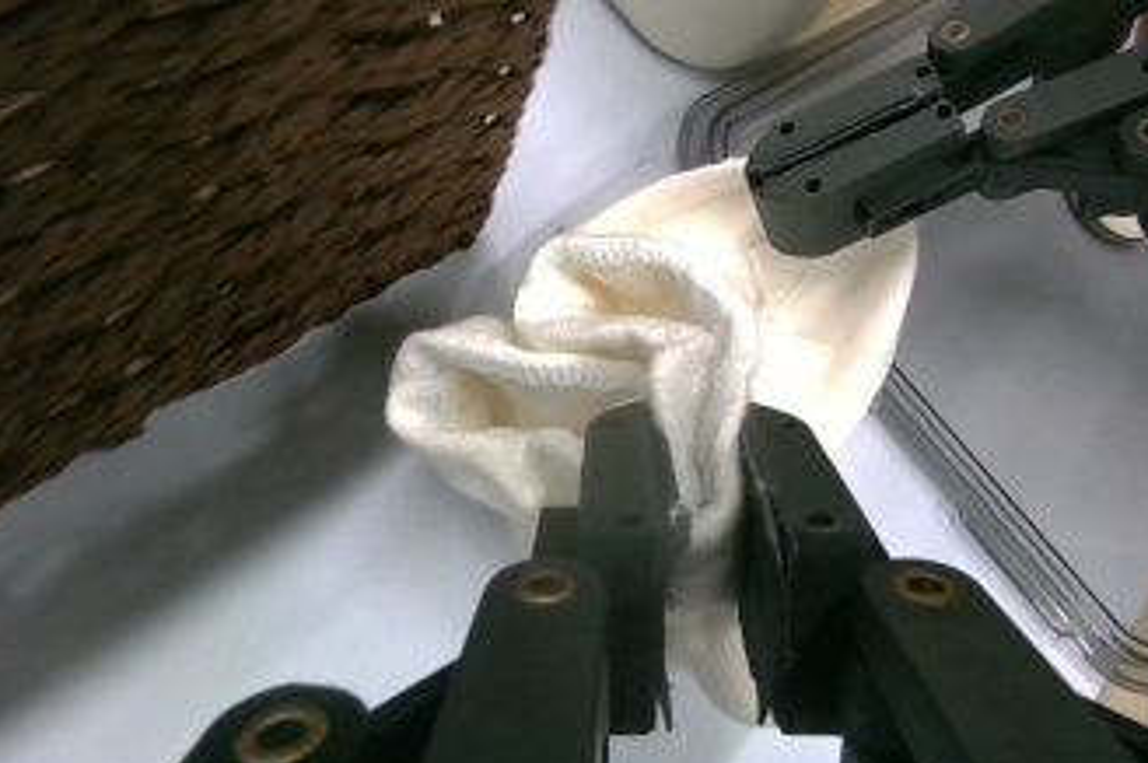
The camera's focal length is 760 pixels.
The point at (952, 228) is 0.0 cm above the table.
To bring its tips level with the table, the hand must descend 5.1 cm.
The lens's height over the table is 14.7 cm.
